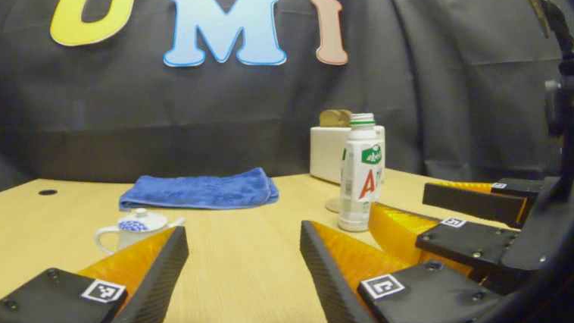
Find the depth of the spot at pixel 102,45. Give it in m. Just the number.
0.486
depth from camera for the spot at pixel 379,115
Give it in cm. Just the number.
85.5
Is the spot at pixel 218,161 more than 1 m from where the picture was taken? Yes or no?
no
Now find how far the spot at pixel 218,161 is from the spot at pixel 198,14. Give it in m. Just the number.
0.533
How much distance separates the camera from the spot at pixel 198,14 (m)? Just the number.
0.581
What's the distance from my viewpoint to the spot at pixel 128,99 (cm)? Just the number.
55.7
